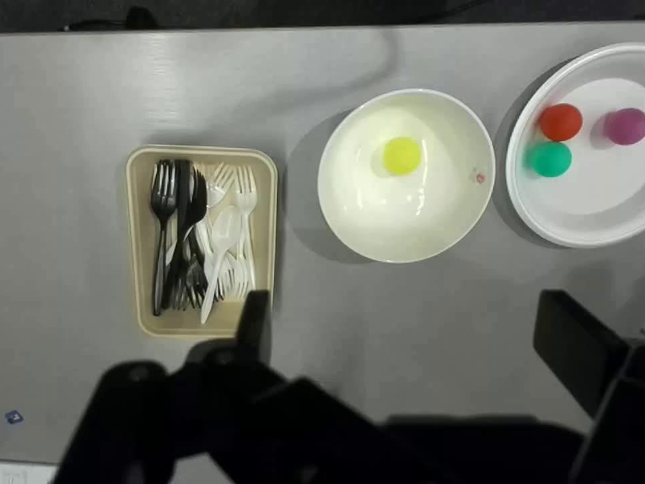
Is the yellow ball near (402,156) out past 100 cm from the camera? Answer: no
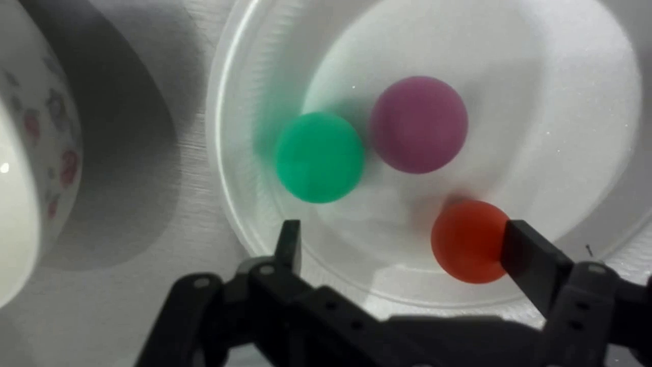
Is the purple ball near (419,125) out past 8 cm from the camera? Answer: yes
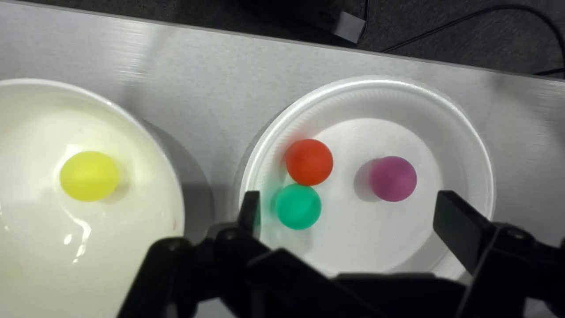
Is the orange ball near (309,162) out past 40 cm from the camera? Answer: no
